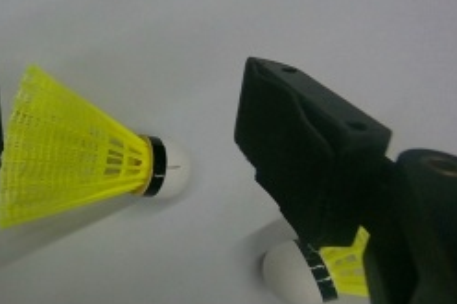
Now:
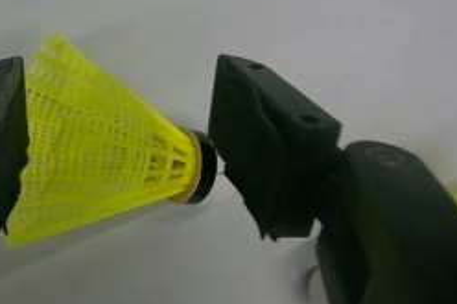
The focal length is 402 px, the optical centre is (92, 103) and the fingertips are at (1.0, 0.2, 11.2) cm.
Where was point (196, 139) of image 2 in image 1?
[149, 141]
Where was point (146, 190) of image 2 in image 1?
[110, 182]
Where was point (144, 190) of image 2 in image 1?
[109, 182]
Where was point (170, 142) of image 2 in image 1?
[127, 142]
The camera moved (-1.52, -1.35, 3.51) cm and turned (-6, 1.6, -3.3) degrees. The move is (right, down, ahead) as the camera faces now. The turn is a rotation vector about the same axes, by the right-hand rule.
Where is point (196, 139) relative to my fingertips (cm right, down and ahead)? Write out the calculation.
In image 1: (149, 141)
Lens distortion: small
With the camera's turn undone = (149, 141) rotated by (6, -1.6, 3.3) degrees = (136, 102)
Shift in x = 136 - 196 = -60 px
Pixels from centre = 136 - 92 = 44 px
Depth = (focal length × move right - pixels from centre × move ahead) / shift = (402 × (-1.52) - 44 × 3.51) / (-60) = (-611.04 - 154.44) / (-60) = -765.48 / (-60) = 12.8 cm
Right of the camera = (x - centre x) × depth / focal length = (196 - 92) × 12.8 / 402 = 3.3 cm
Down from the camera = (y - centre y) × depth / focal length = (139 - 103) × 12.8 / 402 = 1.1 cm
From the fingertips = (right, down, depth) - fingertips = (3.3, 1.1, 12.8) - (1.0, 0.2, 11.2) = (2.3, 0.9, 1.6) cm
Is that point where the fingertips would close? maybe
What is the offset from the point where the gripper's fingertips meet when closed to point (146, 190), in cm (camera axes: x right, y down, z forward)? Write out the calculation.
In image 1: (110, 182)
Lens distortion: small
With the camera's turn undone = (110, 182) rotated by (6, -1.6, 3.3) degrees = (95, 140)
Shift in x = 95 - 146 = -51 px
Pixels from centre = 95 - 92 = 3 px
Depth = (focal length × move right - pixels from centre × move ahead) / shift = (402 × (-1.52) - 3 × 3.51) / (-51) = (-611.04 - 10.53) / (-51) = -621.57 / (-51) = 12.2 cm
Right of the camera = (x - centre x) × depth / focal length = (146 - 92) × 12.2 / 402 = 1.6 cm
Down from the camera = (y - centre y) × depth / focal length = (190 - 103) × 12.2 / 402 = 2.6 cm
From the fingertips = (right, down, depth) - fingertips = (1.6, 2.6, 12.2) - (1.0, 0.2, 11.2) = (0.6, 2.4, 1.0) cm
Is that point where the fingertips would close? no
